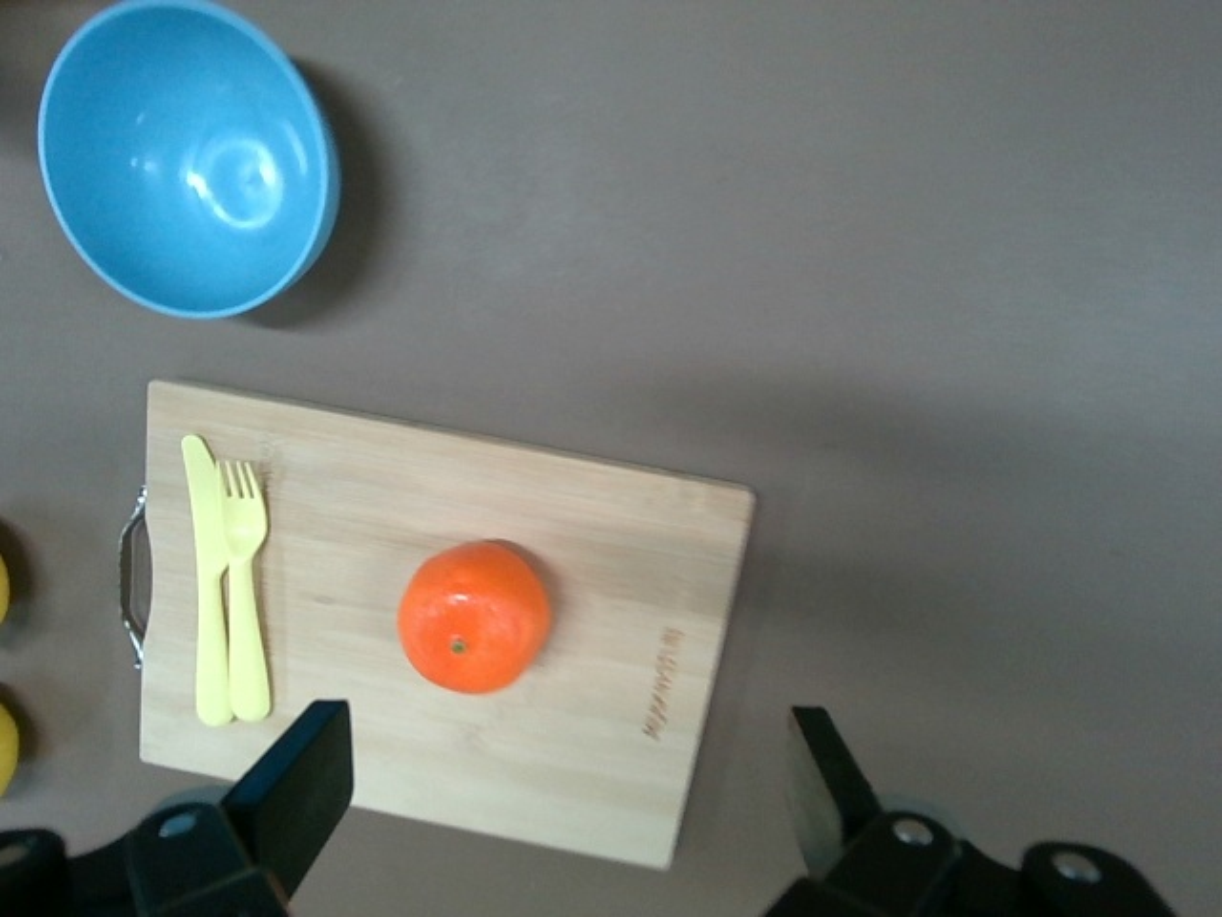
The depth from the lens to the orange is thirty-five centimetres.
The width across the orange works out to eight centimetres.
